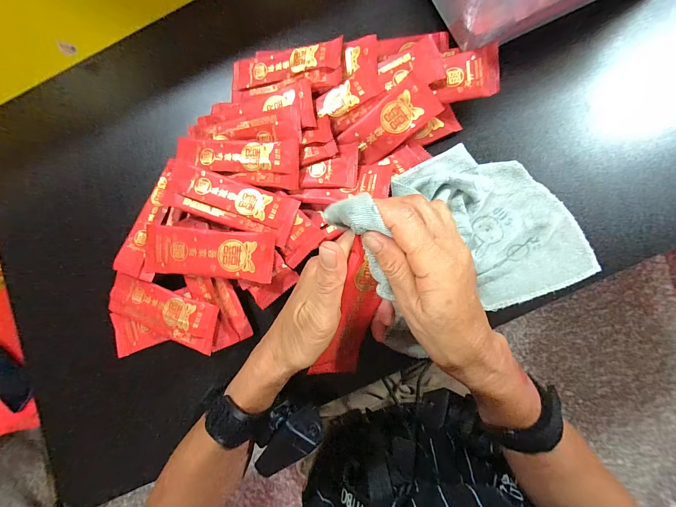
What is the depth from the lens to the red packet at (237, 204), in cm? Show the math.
Edge pixels: (173, 163), (292, 226)
Actual span across the view ≈ 13.5 cm
Span in pixels = √((292 − 173)² + (226 − 163)²) = 135 px
Focal length ≈ 290 px
Depth = focal length × actual span ÷ span in pixels = 290 × 13.5 ÷ 135 = 29.0 cm
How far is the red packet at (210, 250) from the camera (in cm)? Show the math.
Edge pixels: (146, 244), (274, 257)
Actual span across the view ≈ 12.7 cm
Span in pixels = √((274 − 146)² + (257 − 244)²) = 129 px
Depth = focal length × actual span ÷ span in pixels = 290 × 12.7 ÷ 129 = 28.6 cm
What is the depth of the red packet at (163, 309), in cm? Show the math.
Edge pixels: (109, 293), (214, 331)
Actual span across the view ≈ 11.5 cm
Span in pixels = √((214 − 109)² + (331 − 293)²) = 112 px
Depth = focal length × actual span ÷ span in pixels = 290 × 11.5 ÷ 112 = 29.8 cm
